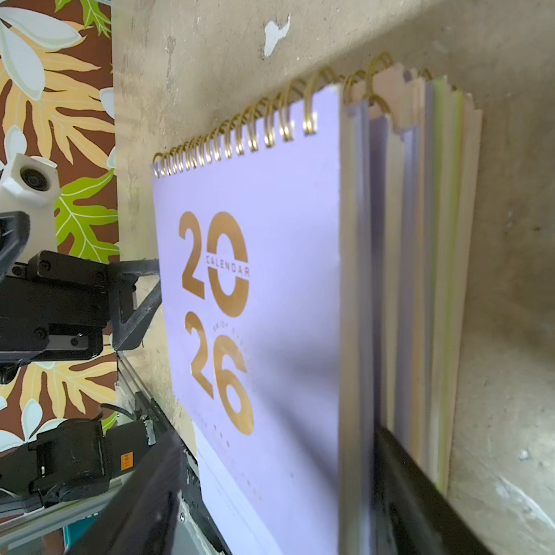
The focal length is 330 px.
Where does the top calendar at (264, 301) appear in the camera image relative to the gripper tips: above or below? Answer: In the camera image, the top calendar at (264, 301) is above the gripper tips.
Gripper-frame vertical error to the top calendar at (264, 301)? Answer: It's 0.033 m up.
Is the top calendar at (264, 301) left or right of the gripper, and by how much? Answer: From here, 0.004 m to the left.
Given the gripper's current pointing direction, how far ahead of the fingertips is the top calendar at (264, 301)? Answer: 0.022 m in the pointing direction.
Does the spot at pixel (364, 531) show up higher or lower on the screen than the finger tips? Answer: The spot at pixel (364, 531) is lower in the picture.
